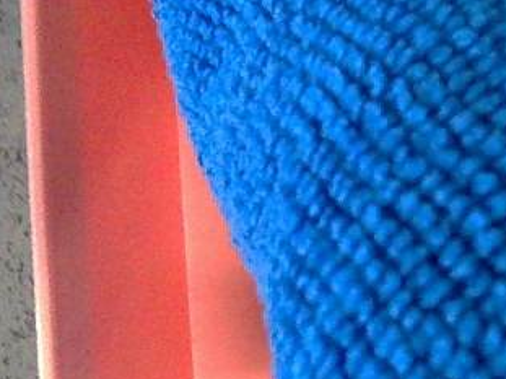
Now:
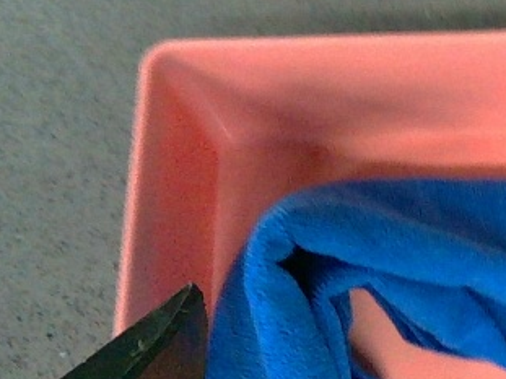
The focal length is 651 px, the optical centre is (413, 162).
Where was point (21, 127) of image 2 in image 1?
out of view
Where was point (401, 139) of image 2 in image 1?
out of view
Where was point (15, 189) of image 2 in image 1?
out of view
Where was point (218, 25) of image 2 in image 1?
out of view
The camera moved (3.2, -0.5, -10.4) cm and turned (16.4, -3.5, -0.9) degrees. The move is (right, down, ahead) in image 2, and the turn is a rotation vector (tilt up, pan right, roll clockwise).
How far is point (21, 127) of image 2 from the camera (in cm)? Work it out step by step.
Match in image 1: out of view, so can't triangulate
Depth by eye ≈ 40.1 cm
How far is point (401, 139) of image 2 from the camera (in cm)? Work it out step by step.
Match in image 1: out of view, so can't triangulate
Depth by eye ≈ 38.8 cm
